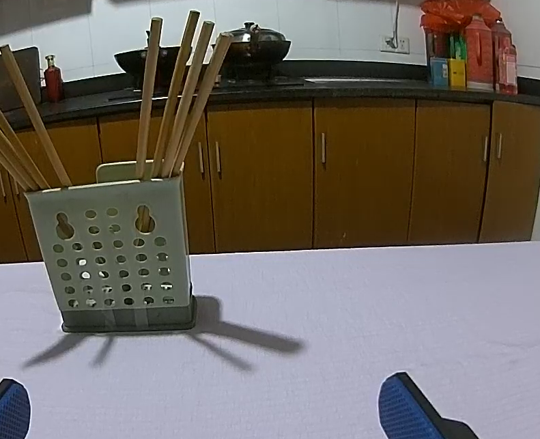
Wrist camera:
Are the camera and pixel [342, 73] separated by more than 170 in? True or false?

False

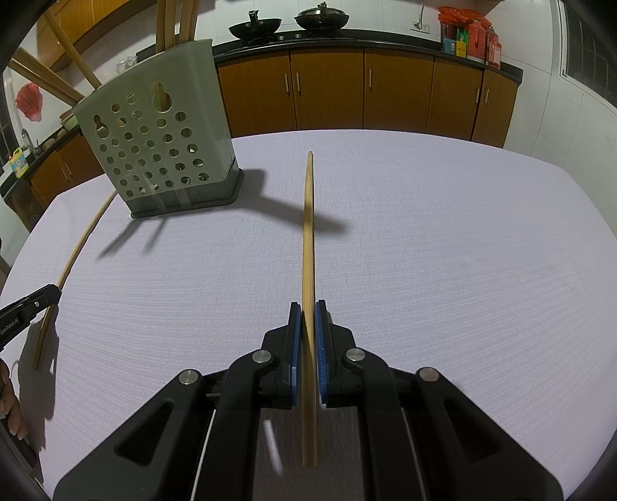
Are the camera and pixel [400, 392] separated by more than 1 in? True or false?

True

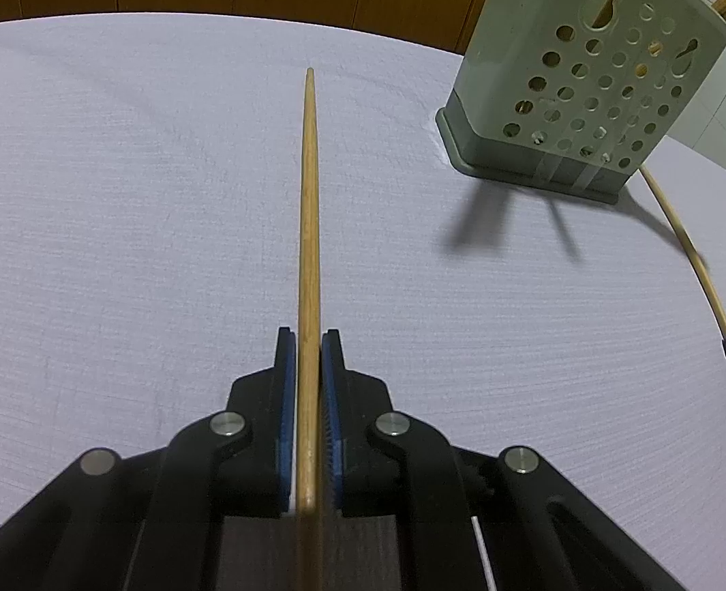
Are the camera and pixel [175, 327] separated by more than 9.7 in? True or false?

False

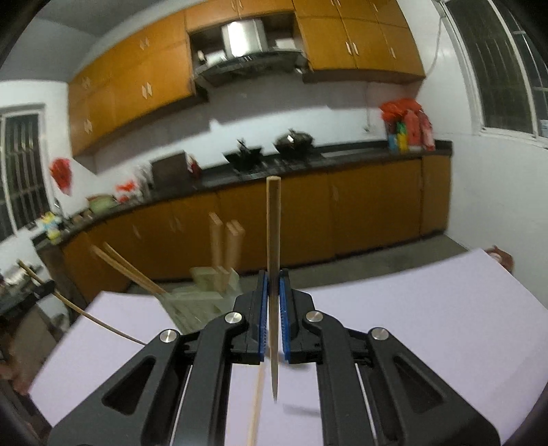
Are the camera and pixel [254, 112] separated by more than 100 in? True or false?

False

